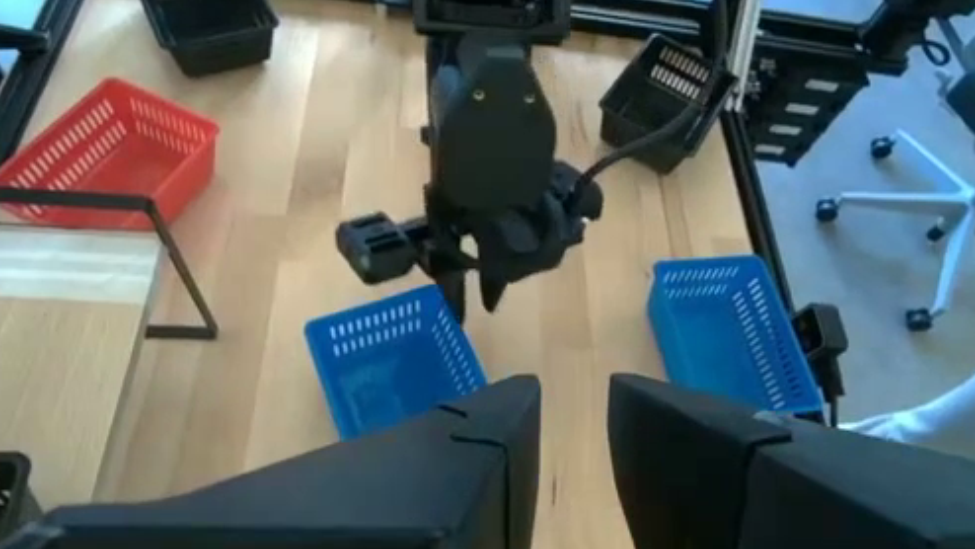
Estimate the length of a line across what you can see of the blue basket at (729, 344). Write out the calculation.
Actual size ≈ 12.3 cm
Edges: (663, 361), (789, 319)
Size in pixels = √((789 - 663)² + (361 - 319)²) = 133 px
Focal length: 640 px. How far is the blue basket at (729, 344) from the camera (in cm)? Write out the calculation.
Distance = focal length · actual size / size in pixels = 640 · 12.3 / 133 = 59.2 cm
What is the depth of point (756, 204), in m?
0.73
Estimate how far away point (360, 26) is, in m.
0.74
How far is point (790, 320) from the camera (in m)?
0.63
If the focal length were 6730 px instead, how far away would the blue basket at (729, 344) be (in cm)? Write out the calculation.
Distance = focal length · actual size / size in pixels = 6730 · 12.3 / 133 = 622.4 cm
